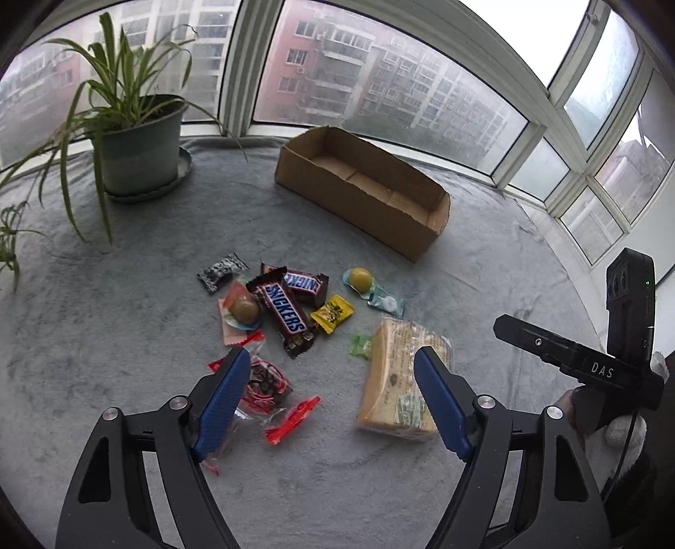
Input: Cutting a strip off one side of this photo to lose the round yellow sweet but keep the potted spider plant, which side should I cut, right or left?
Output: Right
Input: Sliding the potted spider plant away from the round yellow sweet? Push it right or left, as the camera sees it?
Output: Left
